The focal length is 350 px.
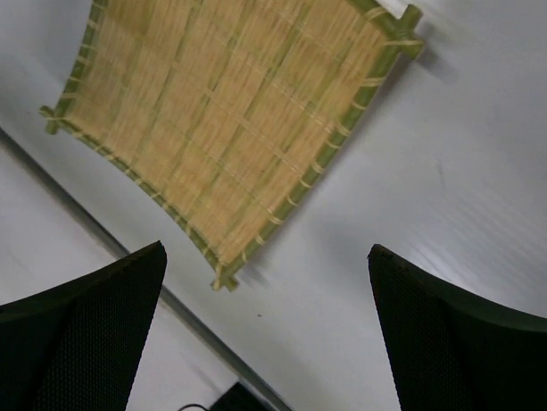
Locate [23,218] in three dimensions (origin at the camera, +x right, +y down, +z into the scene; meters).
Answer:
(-0.293, 0.015, 0.412)

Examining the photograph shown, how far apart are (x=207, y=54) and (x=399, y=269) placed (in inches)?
7.71

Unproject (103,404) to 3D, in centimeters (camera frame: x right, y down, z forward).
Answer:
(-4.8, 5.6, 9.9)

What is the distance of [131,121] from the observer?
0.282 m

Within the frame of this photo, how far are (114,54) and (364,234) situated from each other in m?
0.229

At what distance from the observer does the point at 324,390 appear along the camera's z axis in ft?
0.966

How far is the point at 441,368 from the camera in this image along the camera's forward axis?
0.265 feet

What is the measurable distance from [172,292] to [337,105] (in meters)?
0.241

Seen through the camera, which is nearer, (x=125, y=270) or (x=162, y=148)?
(x=125, y=270)

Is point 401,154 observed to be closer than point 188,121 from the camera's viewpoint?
Yes

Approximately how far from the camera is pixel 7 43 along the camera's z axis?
329 mm

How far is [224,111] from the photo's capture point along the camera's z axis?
0.803ft

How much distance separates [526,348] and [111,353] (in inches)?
4.06

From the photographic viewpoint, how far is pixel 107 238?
357 millimetres

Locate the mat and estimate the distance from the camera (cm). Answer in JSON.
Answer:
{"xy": [228, 119], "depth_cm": 24.5}

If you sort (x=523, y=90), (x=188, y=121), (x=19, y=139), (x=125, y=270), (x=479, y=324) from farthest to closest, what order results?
(x=19, y=139) → (x=188, y=121) → (x=523, y=90) → (x=125, y=270) → (x=479, y=324)

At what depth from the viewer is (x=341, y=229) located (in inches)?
9.39

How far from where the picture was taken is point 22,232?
1.392 feet
